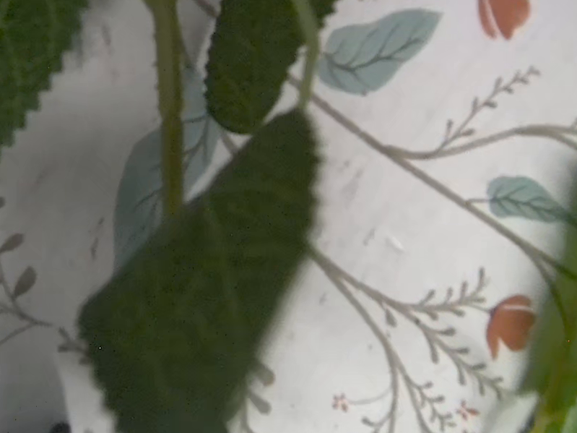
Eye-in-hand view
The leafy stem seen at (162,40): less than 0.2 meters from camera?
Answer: yes
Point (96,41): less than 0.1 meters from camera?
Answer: yes
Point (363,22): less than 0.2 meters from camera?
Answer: yes
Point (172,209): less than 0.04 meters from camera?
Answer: no
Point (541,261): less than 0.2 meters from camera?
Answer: yes
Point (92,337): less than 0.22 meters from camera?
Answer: yes
